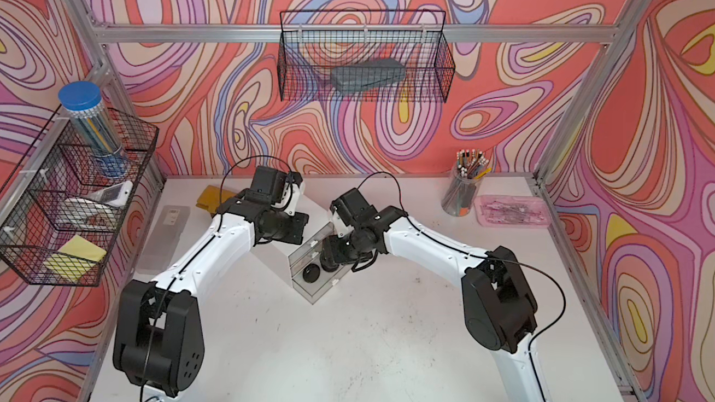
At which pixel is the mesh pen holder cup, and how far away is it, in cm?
(460, 194), 108.4 cm
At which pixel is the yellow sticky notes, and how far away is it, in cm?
(77, 257), 63.7 cm
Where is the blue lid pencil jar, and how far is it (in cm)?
(83, 102), 71.1 cm
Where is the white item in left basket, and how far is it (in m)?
(117, 195), 0.742 m
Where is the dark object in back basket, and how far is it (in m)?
(380, 70), 0.892 m
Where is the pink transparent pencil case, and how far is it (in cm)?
(492, 211), 113.3 cm
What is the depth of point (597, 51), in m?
0.964
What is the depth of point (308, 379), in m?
0.850
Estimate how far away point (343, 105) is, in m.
1.090
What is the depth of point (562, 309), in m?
0.552
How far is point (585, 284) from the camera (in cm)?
104.4
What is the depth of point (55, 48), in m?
0.810
